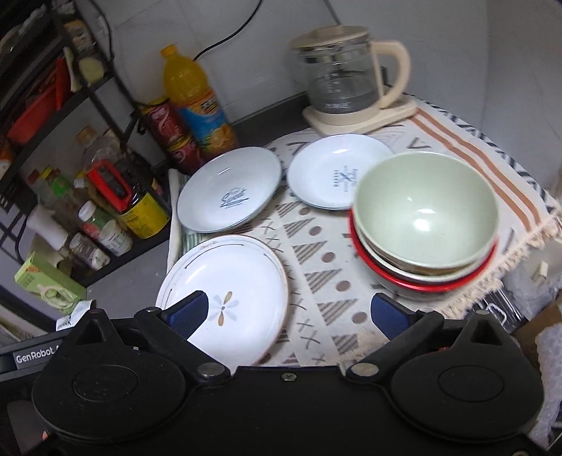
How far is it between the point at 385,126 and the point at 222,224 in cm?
35.4

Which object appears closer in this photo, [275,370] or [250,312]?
[275,370]

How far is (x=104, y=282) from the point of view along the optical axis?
1.454 feet

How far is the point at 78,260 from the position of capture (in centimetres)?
42.1

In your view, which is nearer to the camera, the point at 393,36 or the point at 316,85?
the point at 316,85

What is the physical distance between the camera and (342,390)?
0.050 metres

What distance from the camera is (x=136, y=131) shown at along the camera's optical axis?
437 mm

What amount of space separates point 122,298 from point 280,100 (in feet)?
1.756

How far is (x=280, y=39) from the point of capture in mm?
443

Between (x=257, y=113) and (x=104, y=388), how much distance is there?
0.589 m

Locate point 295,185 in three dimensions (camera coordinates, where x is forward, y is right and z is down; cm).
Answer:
(38.8, 1.1, -6.8)

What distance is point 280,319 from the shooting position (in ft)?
0.903

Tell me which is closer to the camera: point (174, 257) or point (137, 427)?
point (137, 427)

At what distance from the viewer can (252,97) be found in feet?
1.717

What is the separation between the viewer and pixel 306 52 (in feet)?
1.179

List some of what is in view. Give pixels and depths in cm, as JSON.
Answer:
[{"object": "flower plate", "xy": [224, 294], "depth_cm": 33.6}]

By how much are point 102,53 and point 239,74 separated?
0.965ft

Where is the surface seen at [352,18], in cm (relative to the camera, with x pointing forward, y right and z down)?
(43.7, 14.7, -48.9)
